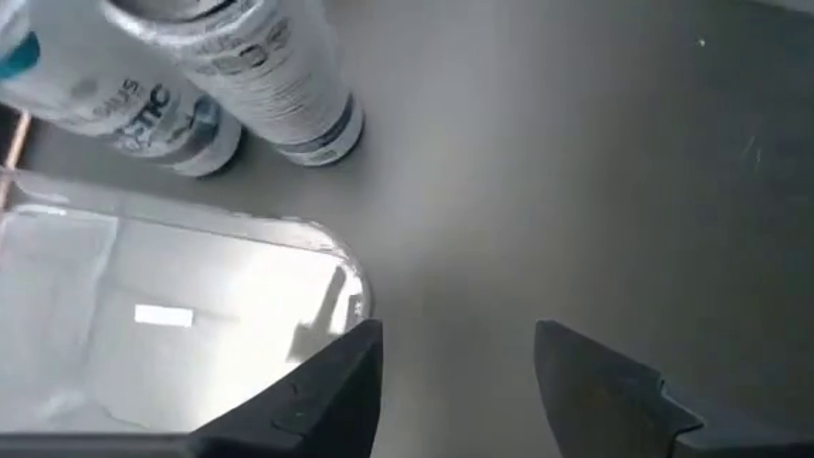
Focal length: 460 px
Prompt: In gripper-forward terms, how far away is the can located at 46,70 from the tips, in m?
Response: Approx. 0.058 metres.

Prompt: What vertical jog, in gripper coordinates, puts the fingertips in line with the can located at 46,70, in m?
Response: Up 0.063 metres.

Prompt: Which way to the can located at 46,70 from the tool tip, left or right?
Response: Left.

